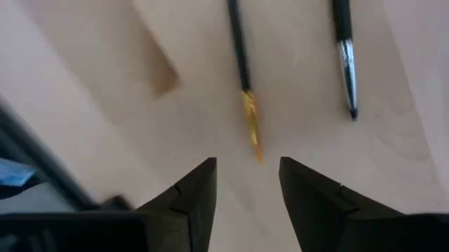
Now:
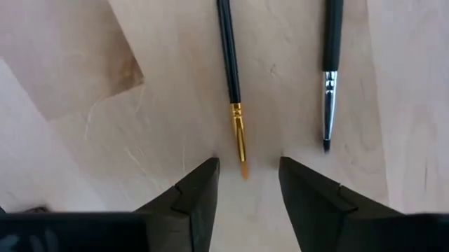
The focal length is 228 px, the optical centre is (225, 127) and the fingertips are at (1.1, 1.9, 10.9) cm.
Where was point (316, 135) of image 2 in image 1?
[341, 106]
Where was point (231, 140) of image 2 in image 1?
[246, 126]
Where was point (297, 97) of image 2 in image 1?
[318, 73]
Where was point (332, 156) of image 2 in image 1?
[362, 123]
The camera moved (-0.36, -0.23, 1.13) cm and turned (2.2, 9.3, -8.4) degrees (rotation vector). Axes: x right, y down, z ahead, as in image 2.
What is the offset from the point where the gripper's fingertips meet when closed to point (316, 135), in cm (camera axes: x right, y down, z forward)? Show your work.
Match in image 1: (341, 106)
Lens distortion: small
Corrected for the turn = (341, 106) rotated by (-2.2, -9.3, 8.4) degrees = (299, 129)
Shift in x = 299 - 316 = -17 px
Pixels from centre = 299 - 225 = 74 px
Depth = (focal length * move right - pixels from centre * move ahead) / shift = (228 * (-0.36) - 74 * 1.13) / (-17) = (-82.08 - 83.62) / (-17) = -165.7 / (-17) = 9.7 cm
Right of the camera = (x - centre x) * depth / focal length = (316 - 225) * 9.7 / 228 = 3.9 cm
Down from the camera = (y - centre y) * depth / focal length = (135 - 127) * 9.7 / 228 = 0.3 cm
From the fingertips = (right, down, depth) - fingertips = (3.9, 0.3, 9.7) - (1.1, 1.9, 10.9) = (2.8, -1.6, -1.2) cm
Would the fingertips close on that exact spot? no
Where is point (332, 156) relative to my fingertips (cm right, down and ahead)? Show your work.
Match in image 1: (362, 123)
Lens distortion: small
Corrected for the turn = (362, 123) rotated by (-2.2, -9.3, 8.4) degrees = (315, 148)
Shift in x = 315 - 332 = -17 px
Pixels from centre = 315 - 225 = 90 px
Depth = (focal length * move right - pixels from centre * move ahead) / shift = (228 * (-0.36) - 90 * 1.13) / (-17) = (-82.08 - 101.7) / (-17) = -183.78 / (-17) = 10.8 cm
Right of the camera = (x - centre x) * depth / focal length = (332 - 225) * 10.8 / 228 = 5.1 cm
Down from the camera = (y - centre y) * depth / focal length = (156 - 127) * 10.8 / 228 = 1.4 cm
From the fingertips = (right, down, depth) - fingertips = (5.1, 1.4, 10.8) - (1.1, 1.9, 10.9) = (4.0, -0.5, -0.1) cm
Would the fingertips close on that exact spot? maybe
